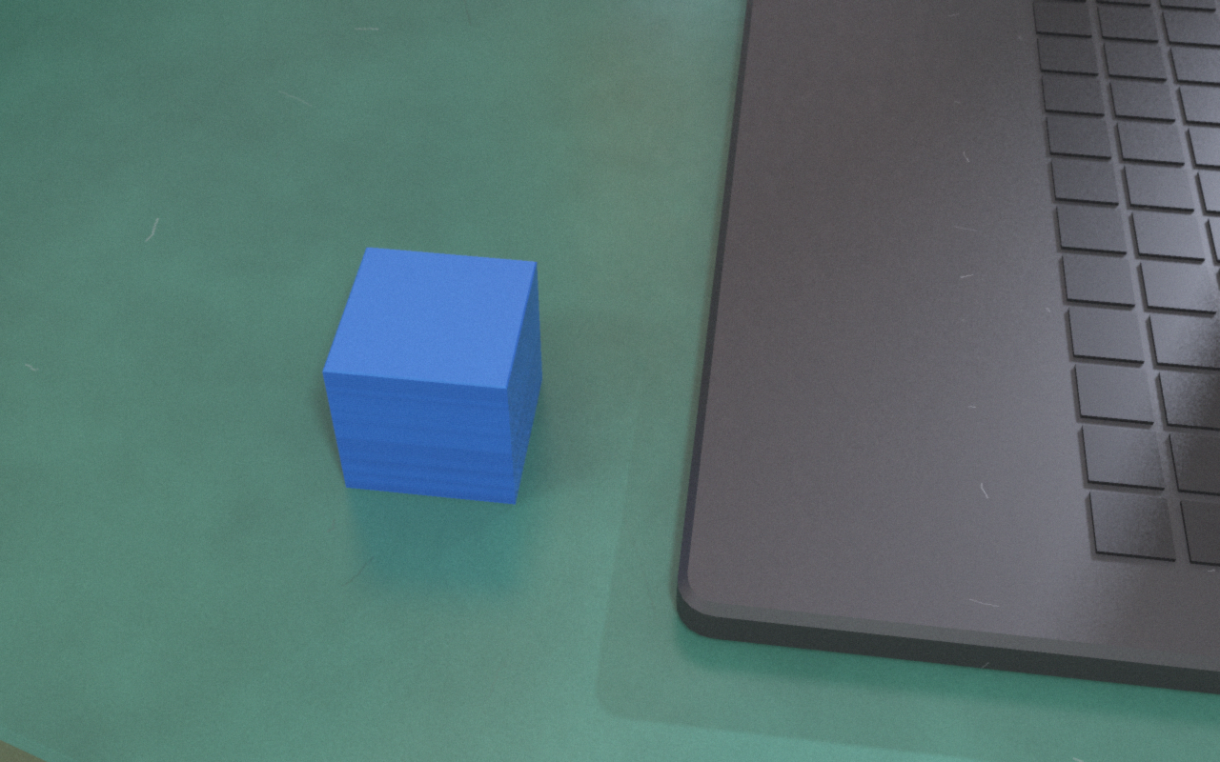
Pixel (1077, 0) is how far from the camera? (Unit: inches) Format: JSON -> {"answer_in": 17.6}
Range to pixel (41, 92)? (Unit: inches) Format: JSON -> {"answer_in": 17.2}
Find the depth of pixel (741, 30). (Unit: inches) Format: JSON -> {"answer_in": 18.1}
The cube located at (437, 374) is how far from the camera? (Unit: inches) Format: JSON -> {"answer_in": 12.0}
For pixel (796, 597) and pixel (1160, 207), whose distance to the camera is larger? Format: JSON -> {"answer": "pixel (1160, 207)"}
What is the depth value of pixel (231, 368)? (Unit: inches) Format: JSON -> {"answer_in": 14.2}
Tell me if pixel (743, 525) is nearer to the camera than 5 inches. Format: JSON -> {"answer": false}
